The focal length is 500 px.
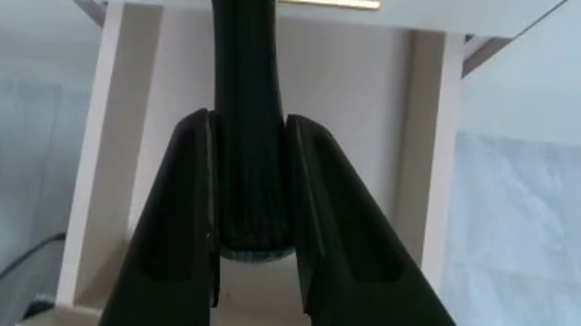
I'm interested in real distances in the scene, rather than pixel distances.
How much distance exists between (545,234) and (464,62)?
0.548 meters

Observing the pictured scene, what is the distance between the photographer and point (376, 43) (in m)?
0.663

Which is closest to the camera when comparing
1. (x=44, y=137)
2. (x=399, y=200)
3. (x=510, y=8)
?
(x=510, y=8)

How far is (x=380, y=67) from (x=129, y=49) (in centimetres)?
32.0

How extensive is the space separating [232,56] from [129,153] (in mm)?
485

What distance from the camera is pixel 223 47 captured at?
0.455ft

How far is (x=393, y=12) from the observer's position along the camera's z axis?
1.496ft

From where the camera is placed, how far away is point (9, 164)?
100.4 centimetres

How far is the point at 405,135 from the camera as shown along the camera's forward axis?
62.5 centimetres

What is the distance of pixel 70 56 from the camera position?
2.233ft

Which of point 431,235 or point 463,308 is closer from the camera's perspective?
point 431,235

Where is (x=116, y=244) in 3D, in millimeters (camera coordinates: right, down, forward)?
(-211, 99, 581)

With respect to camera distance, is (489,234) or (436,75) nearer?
(436,75)

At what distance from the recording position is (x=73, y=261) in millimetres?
474

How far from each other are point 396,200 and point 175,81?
0.315m

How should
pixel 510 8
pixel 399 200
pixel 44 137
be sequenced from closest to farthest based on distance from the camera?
1. pixel 510 8
2. pixel 399 200
3. pixel 44 137

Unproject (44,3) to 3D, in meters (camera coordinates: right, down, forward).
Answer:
(-0.255, -0.166, 0.478)

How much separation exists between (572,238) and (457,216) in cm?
20.7

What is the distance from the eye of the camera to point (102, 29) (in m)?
0.549

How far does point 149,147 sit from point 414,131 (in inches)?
12.71

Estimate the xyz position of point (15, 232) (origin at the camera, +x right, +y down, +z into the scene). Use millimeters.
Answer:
(-591, 152, 1002)

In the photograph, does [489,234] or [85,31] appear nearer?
[85,31]

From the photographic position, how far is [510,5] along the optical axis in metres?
0.432
